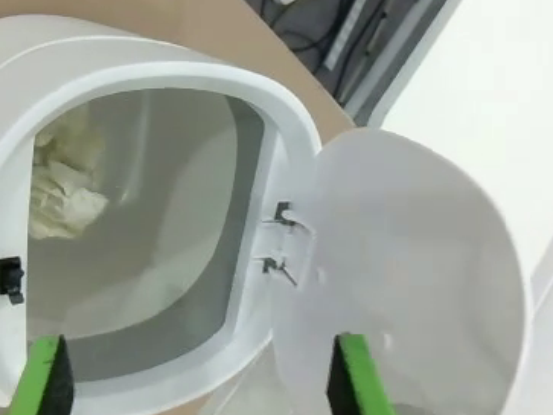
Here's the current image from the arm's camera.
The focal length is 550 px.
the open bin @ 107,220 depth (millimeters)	296
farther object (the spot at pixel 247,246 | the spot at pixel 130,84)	spot at pixel 247,246
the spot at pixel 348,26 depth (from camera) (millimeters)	1595
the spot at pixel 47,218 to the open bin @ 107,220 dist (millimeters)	41
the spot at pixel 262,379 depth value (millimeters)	1602
